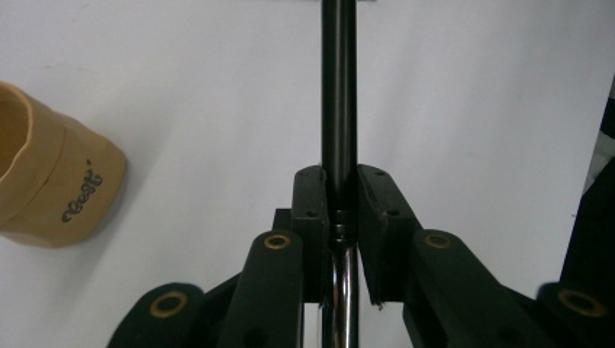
Measured from the camera, the black pen near 338,87 is 0.09 m away.
The z-distance from the camera to the surface at 437,113 is 0.22 m.
The estimated depth of the surface at 89,151 from the camera is 0.19 m.
Relative to the camera, the surface at 132,302 sits at a depth of 0.20 m.
